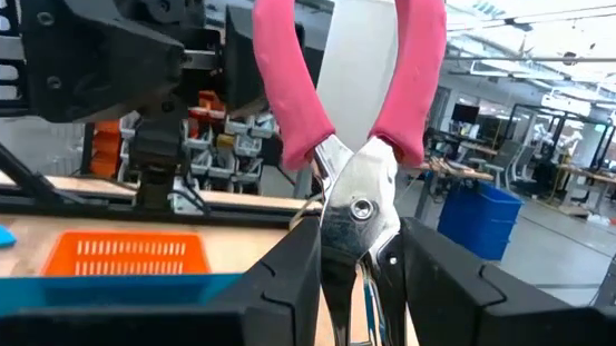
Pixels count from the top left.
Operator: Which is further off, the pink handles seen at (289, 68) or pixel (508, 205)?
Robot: Pixel (508, 205).
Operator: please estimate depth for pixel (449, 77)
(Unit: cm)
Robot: 539.0 centimetres.
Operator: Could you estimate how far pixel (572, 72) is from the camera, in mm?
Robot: 5048 millimetres.
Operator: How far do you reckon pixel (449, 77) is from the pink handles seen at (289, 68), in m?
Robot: 5.892 metres.
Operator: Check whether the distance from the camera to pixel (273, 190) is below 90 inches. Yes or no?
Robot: No.
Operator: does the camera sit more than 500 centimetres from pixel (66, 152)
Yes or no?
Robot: No.
